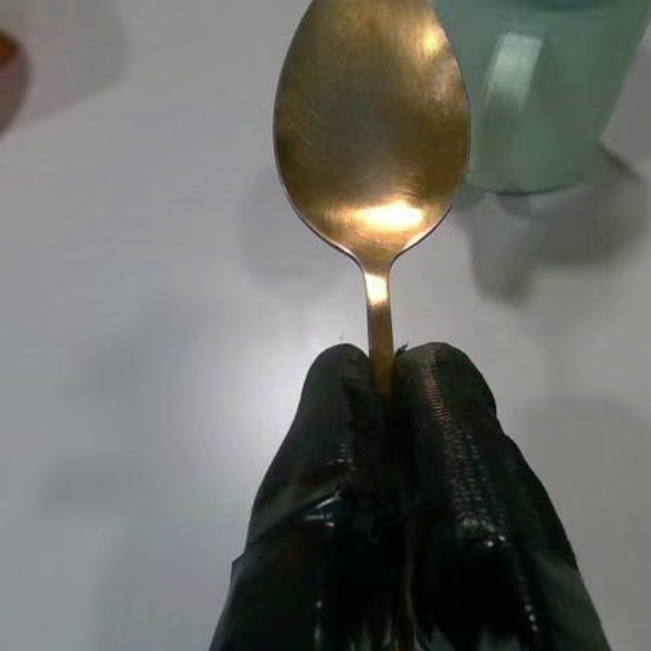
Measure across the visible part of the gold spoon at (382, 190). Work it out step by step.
Real size ≈ 3.6 cm
Endpoints: (285, 190), (453, 190)
Apparent size = 453 − 285 = 168 px
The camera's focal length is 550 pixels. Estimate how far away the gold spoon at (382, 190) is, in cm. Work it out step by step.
Distance = focal length × real size ÷ apparent size = 550 × 3.6 ÷ 168 = 11.8 cm
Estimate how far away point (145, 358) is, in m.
0.176
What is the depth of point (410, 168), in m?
0.117
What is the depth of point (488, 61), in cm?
15.0
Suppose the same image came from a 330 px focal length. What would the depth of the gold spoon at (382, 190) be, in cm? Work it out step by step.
Distance = focal length × real size ÷ apparent size = 330 × 3.6 ÷ 168 = 7.1 cm
